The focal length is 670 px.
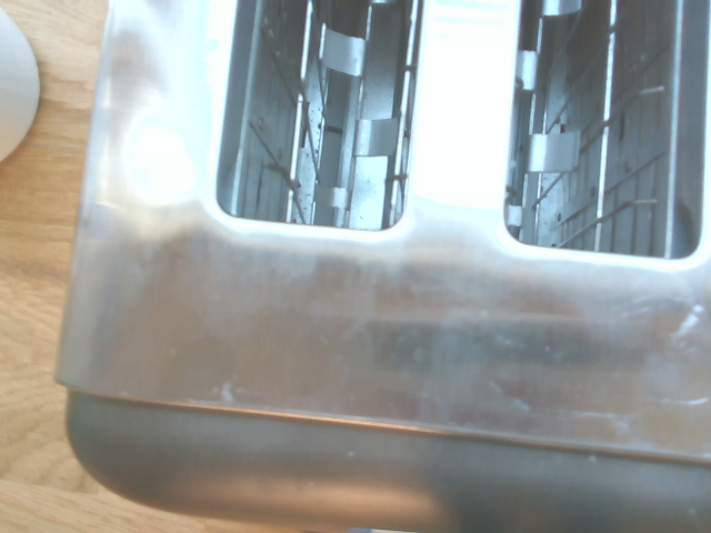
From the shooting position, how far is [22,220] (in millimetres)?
375

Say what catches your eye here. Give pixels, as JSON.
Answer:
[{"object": "toaster", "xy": [333, 332]}]

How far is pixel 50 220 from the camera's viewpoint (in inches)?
14.72

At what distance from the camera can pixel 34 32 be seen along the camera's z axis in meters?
0.38

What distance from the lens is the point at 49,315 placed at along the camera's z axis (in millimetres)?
370

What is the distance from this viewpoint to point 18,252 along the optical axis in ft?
1.23

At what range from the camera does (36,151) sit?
376mm
